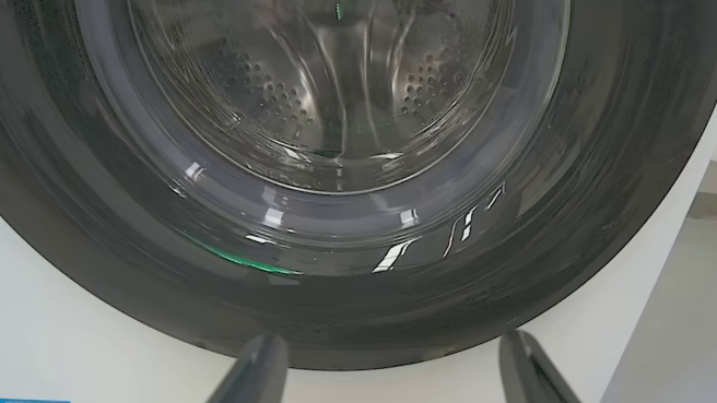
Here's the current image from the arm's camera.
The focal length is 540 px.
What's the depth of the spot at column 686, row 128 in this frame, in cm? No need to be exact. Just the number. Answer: 32
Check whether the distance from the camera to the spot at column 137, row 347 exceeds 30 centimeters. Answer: Yes.
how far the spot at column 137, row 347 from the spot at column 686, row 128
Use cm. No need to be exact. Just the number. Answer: 44
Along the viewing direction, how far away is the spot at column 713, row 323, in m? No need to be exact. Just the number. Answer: 0.85
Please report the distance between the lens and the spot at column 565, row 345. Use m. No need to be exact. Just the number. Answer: 0.47
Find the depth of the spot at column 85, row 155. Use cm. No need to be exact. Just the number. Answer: 37
